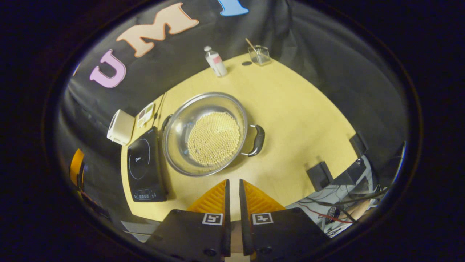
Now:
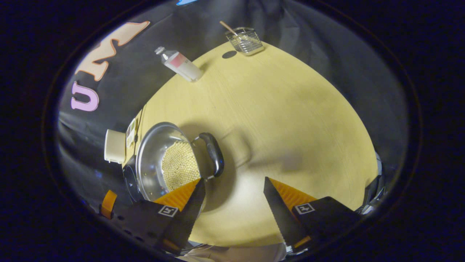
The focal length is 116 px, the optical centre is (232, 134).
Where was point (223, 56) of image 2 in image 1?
[242, 64]
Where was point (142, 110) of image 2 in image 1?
[163, 96]
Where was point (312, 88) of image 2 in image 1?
[299, 84]
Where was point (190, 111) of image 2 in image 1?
hidden
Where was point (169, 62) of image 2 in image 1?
[211, 59]
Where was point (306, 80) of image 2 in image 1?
[295, 80]
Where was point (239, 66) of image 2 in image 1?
[255, 72]
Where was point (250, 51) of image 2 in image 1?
[262, 63]
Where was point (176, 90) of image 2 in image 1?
[204, 82]
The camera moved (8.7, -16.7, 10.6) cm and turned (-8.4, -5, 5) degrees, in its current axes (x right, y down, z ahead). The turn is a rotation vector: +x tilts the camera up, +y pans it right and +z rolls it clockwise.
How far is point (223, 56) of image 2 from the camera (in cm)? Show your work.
Match in image 1: (242, 64)
Lens distortion: too large to triangulate
Depth ≈ 32.7 cm
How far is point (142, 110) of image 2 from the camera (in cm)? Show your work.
Match in image 1: (163, 96)
Lens distortion: too large to triangulate
Depth ≈ 50.4 cm
